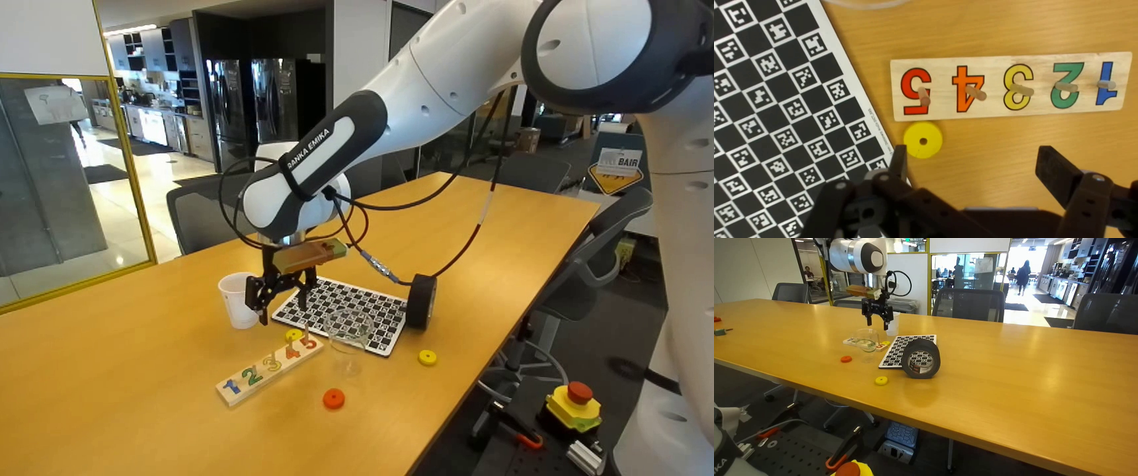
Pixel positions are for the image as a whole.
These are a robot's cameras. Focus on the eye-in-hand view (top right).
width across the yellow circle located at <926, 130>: 3.7 centimetres
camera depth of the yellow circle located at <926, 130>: 22.3 centimetres
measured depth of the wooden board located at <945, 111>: 21.7 centimetres
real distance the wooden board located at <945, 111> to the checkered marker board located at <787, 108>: 13.6 centimetres
